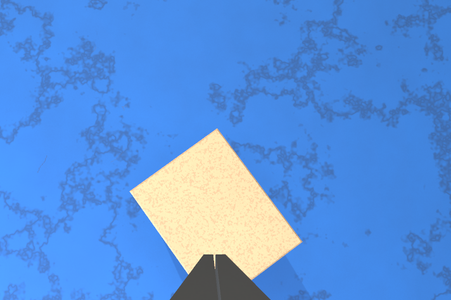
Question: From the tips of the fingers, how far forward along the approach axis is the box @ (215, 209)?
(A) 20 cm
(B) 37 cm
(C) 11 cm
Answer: (C)

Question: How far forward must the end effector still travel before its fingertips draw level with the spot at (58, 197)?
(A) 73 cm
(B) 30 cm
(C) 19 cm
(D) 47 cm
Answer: (C)

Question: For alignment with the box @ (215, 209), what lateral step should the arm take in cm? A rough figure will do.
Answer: 1 cm to the right

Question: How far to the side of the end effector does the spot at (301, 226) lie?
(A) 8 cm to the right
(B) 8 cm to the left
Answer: (A)

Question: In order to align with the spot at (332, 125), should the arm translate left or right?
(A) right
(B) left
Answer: (A)

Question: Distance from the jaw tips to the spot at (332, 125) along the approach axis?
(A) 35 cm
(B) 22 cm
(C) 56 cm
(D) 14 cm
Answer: (B)

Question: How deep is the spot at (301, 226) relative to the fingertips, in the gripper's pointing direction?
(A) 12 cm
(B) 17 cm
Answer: (B)

